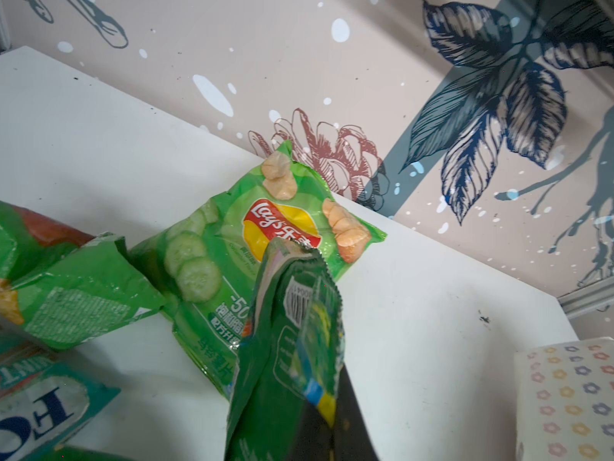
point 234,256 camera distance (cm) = 24.5
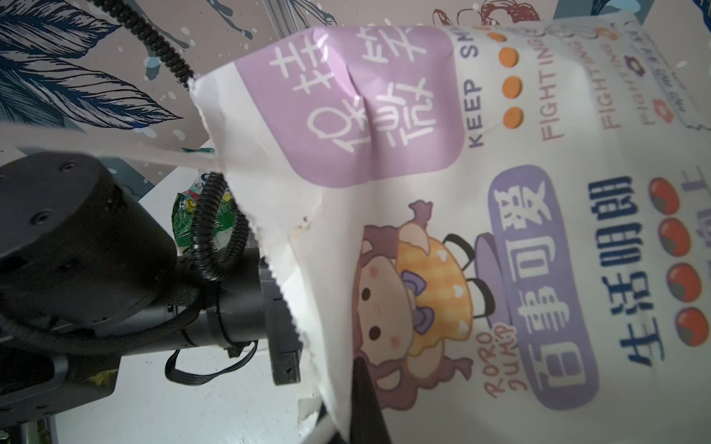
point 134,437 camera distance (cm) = 28.1
